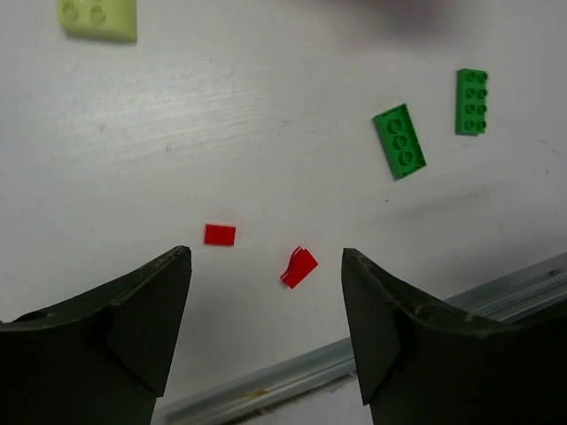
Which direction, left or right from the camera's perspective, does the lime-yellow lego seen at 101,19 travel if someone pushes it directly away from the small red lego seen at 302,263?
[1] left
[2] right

1

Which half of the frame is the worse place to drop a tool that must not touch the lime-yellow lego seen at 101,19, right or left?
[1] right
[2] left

2

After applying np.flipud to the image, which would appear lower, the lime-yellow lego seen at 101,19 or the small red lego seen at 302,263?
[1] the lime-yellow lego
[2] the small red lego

1

